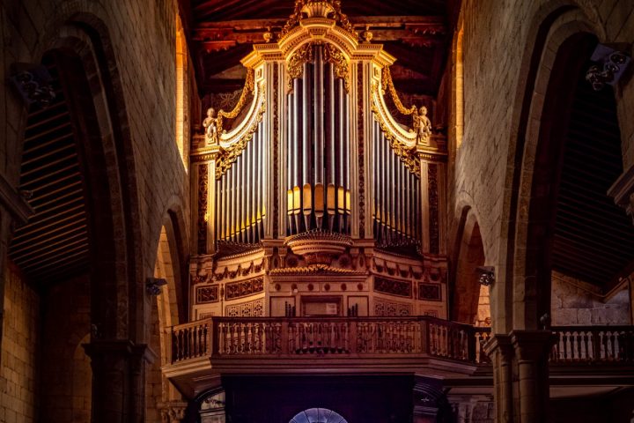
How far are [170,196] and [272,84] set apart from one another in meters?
3.85

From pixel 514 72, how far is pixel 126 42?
16.9 feet

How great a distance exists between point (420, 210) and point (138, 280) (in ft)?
24.2

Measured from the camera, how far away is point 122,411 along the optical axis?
16297 mm

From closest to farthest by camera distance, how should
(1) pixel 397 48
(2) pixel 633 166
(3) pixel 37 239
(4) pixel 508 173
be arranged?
(2) pixel 633 166
(4) pixel 508 173
(3) pixel 37 239
(1) pixel 397 48

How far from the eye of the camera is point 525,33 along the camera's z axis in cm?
1491

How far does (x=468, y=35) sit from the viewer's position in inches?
826

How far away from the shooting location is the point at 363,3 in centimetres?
2405

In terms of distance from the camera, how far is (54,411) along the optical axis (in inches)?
849

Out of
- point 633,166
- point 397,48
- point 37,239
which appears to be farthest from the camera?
point 397,48

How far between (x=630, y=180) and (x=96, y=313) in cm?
893

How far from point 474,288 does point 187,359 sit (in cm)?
551

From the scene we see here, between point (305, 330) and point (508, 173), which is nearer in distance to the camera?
point (508, 173)

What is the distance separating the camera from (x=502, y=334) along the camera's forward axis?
16.8m

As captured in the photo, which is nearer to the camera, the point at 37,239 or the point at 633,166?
the point at 633,166

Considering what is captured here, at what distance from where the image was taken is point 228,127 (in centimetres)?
2352

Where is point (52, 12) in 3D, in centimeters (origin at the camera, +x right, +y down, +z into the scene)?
(-257, -193, 1163)

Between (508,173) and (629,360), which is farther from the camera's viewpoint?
(629,360)

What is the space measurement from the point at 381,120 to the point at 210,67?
405cm

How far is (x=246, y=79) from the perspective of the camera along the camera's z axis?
23.7 metres

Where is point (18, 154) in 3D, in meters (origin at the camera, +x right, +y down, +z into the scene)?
(-2.57, -0.49, 10.30)

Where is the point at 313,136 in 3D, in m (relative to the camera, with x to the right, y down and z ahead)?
(-0.07, -1.41, 22.34)

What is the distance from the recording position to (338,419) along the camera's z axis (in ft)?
68.7
